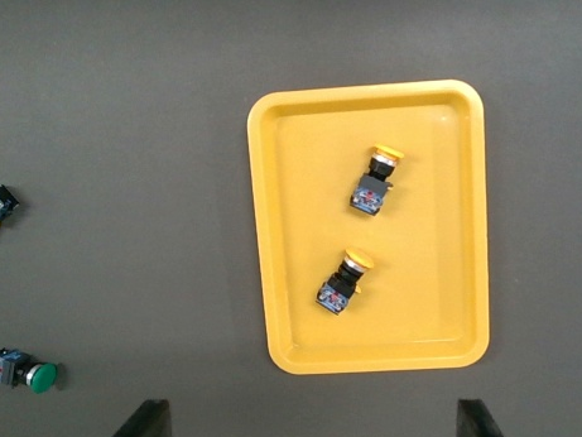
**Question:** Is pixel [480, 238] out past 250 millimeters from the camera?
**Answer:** Yes.

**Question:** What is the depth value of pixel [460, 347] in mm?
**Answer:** The depth is 563 millimeters.

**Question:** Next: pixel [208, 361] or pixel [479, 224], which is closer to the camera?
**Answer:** Pixel [479, 224].

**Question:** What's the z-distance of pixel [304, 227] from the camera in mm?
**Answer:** The camera is 591 millimeters from pixel [304, 227].

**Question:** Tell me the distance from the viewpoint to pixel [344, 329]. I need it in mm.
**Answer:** Pixel [344, 329] sits about 596 millimeters away.

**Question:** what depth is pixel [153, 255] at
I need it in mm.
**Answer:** It's about 628 millimeters away.

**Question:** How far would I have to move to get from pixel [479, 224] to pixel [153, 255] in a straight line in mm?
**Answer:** roughly 397 millimeters

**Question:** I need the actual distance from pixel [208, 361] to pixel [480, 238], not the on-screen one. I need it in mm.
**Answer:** It comes to 372 millimeters.

